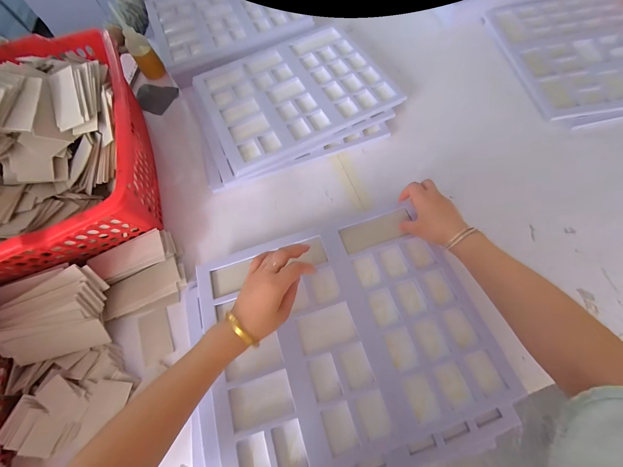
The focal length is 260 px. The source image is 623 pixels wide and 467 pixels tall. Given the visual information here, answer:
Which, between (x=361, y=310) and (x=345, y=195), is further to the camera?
(x=345, y=195)

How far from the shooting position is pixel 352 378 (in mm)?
387

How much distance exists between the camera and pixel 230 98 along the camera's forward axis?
2.126ft

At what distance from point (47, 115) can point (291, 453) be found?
67.7 cm

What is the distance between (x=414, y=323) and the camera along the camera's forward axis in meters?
0.414

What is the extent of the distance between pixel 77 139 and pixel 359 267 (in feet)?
1.918

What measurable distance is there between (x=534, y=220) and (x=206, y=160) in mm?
705

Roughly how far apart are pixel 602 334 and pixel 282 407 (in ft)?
1.218

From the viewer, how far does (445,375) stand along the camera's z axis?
15.15 inches

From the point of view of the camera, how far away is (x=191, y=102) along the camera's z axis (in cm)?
69.8

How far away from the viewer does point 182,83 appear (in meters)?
0.712

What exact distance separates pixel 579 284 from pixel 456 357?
0.896 ft

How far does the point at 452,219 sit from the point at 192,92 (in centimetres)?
69.7

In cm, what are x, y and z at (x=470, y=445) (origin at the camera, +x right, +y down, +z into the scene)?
(21.7, 28.9, 35.6)

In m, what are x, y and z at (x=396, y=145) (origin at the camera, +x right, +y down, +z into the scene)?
(0.197, -0.206, 0.610)

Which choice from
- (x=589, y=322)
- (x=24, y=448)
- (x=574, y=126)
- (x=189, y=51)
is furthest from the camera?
(x=189, y=51)

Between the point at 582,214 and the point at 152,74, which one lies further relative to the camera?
the point at 152,74

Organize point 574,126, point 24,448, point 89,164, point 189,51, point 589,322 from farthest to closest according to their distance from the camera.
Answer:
1. point 189,51
2. point 574,126
3. point 89,164
4. point 24,448
5. point 589,322

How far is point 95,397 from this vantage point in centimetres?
42.2

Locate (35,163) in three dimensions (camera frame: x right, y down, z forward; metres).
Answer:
(-0.501, -0.128, 0.475)

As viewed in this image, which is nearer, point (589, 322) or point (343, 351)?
point (589, 322)

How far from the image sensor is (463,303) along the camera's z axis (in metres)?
0.422

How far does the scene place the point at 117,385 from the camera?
1.429 ft
